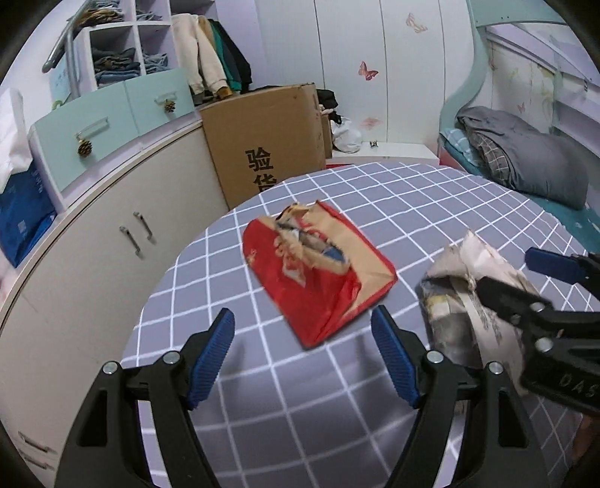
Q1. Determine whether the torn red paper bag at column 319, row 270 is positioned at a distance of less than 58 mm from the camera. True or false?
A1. false

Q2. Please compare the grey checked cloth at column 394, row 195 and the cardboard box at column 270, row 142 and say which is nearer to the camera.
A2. the grey checked cloth

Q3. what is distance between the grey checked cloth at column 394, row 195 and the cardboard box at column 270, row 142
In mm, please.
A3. approx. 704 mm

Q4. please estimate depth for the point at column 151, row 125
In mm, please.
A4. approx. 640 mm

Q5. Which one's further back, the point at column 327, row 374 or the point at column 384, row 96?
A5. the point at column 384, row 96

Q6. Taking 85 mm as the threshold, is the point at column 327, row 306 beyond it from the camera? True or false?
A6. true

